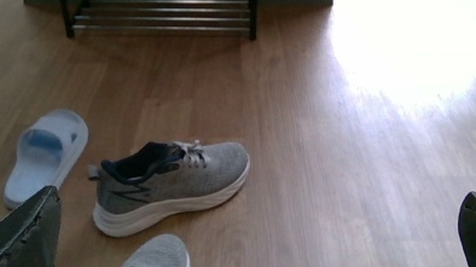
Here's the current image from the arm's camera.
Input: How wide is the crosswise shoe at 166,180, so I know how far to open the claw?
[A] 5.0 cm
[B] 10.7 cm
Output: B
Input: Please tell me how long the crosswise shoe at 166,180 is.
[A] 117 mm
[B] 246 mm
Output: B
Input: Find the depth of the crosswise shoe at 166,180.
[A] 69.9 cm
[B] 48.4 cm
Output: A
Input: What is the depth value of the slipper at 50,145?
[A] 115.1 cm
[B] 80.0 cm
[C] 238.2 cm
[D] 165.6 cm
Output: B
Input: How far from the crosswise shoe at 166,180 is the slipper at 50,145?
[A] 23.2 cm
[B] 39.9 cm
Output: A
